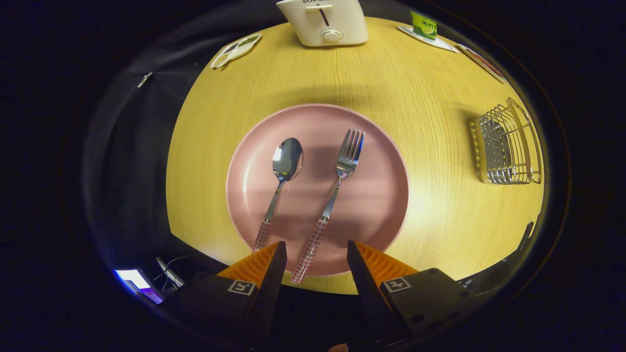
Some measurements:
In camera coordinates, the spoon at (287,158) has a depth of 187 mm.
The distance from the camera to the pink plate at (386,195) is 157 mm.
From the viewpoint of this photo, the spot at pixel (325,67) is 189 mm away.
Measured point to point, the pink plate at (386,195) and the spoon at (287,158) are 122 mm apart.
